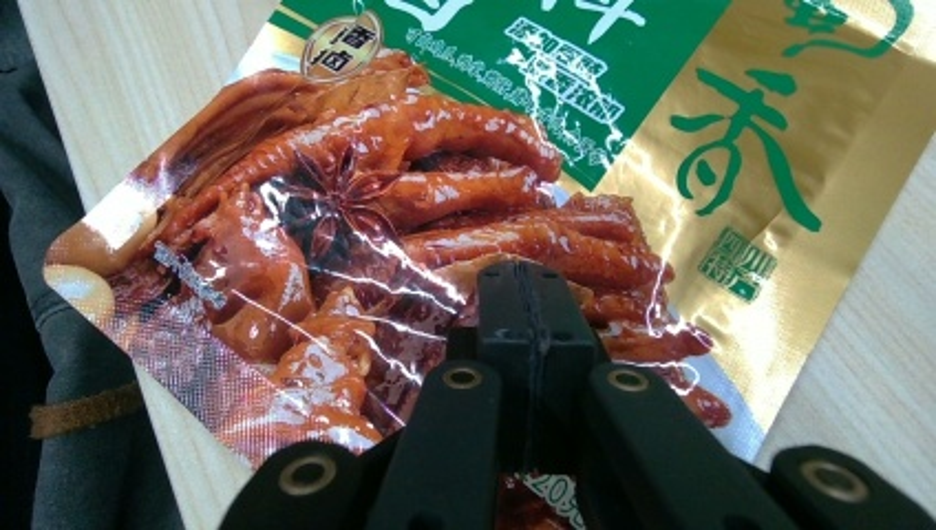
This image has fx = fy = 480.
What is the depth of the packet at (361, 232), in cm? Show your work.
Actual size ~ 19.4 cm
Edges: (67, 232), (873, 232)
Size in pixels = 873 - 67 = 806 px
Depth = focal length * actual size / size in pixels = 480 * 19.4 / 806 = 11.6 cm
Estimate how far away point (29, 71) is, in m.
0.270
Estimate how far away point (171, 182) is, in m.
0.123
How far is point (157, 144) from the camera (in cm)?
13.7
